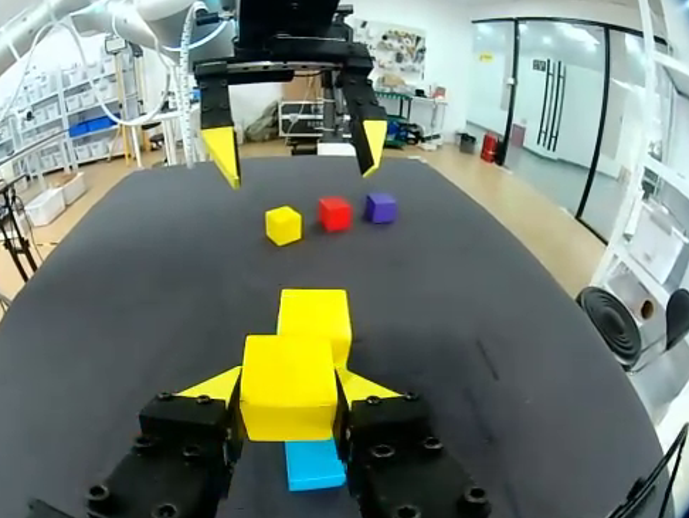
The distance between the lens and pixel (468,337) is 9 inches.
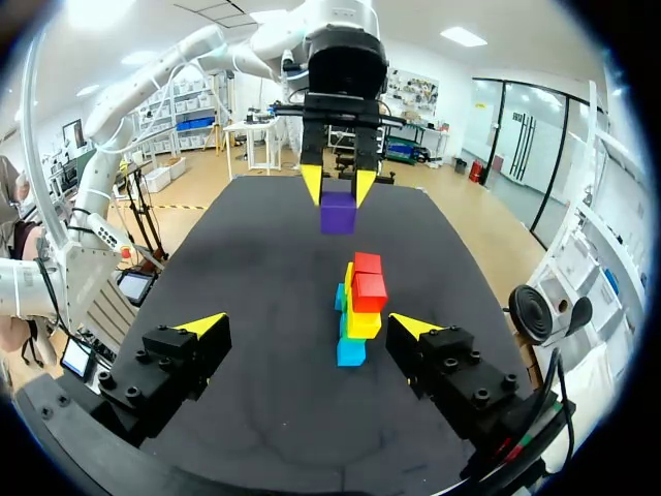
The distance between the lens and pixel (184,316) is 11 inches.
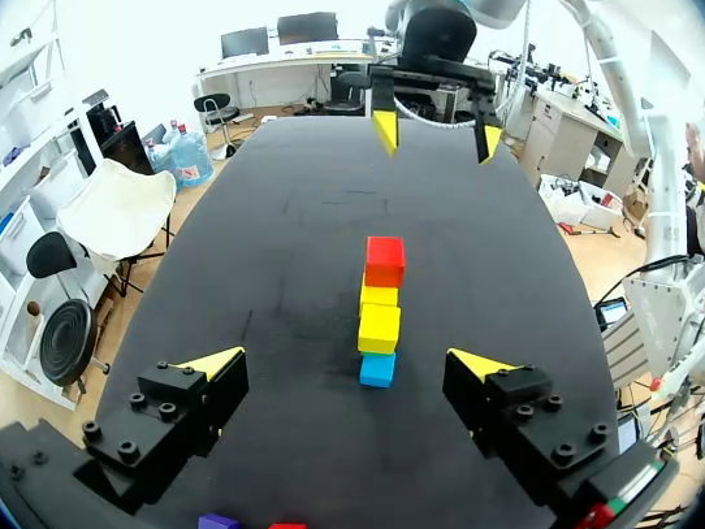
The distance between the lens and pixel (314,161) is 21 inches.
